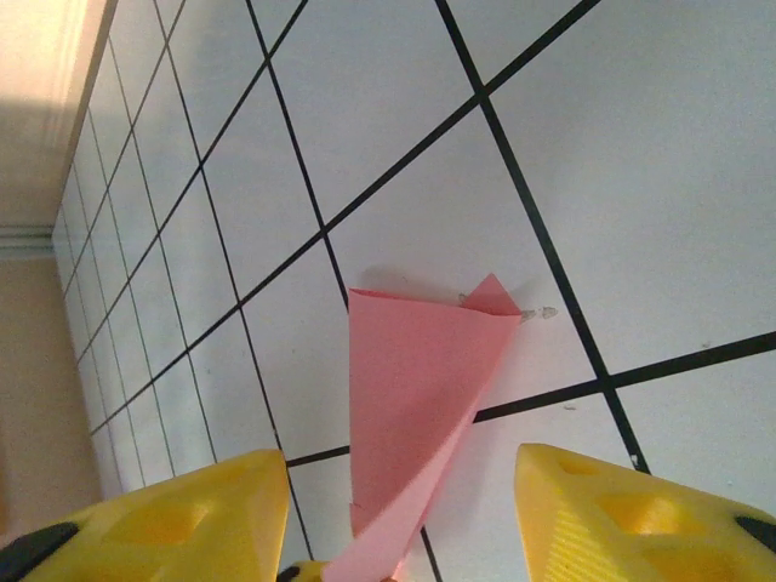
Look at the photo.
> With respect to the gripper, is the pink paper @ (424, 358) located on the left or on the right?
right
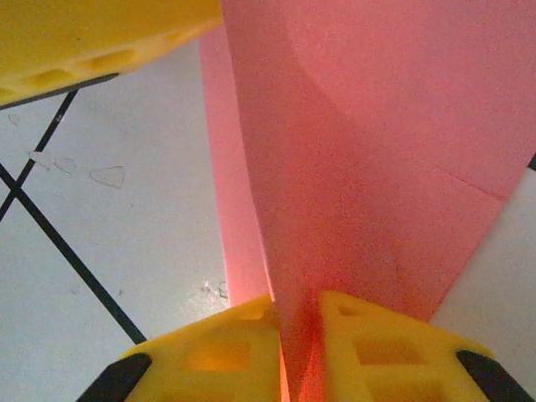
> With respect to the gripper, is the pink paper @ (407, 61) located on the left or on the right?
right
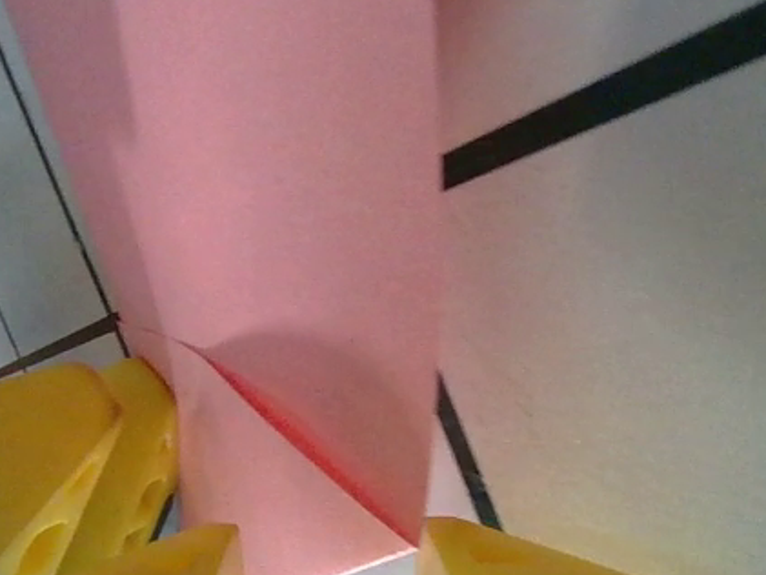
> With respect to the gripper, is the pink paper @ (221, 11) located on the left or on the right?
left
